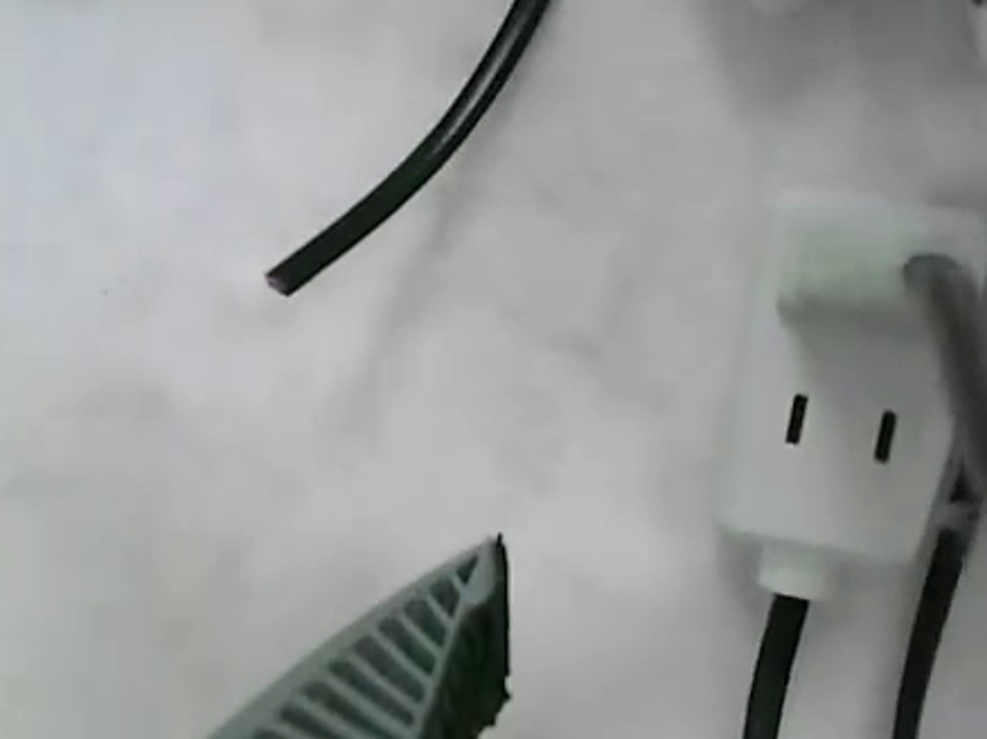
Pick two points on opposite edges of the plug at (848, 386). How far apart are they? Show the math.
Actual size ~ 6.0 cm
Edges: (809, 597), (882, 203)
Apparent size = sqrt((882 - 809)**2 + (597 - 203)**2) = 401 px
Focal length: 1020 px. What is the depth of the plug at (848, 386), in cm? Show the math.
Distance = focal length * actual size / apparent size = 1020 * 6.0 / 401 = 15.3 cm
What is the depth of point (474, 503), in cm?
17.1
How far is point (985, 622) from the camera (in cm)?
15.2
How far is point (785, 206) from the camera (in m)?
0.15
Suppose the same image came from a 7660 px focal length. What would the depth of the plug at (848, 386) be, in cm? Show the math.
Distance = focal length * actual size / apparent size = 7660 * 6.0 / 401 = 114.6 cm
